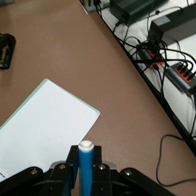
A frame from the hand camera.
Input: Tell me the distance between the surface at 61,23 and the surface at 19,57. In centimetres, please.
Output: A straight line from the surface at 61,23 to the surface at 19,57 would be 22 centimetres long.
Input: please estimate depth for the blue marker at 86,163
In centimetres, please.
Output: The camera is separated from the blue marker at 86,163 by 15 centimetres.
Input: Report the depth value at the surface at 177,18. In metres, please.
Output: Seen from the camera, the surface at 177,18 lies at a depth of 0.53 metres.
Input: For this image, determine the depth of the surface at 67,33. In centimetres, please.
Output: The distance between the lens and the surface at 67,33 is 61 centimetres.
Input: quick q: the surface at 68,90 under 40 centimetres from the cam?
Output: No
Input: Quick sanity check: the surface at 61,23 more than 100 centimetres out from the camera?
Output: No
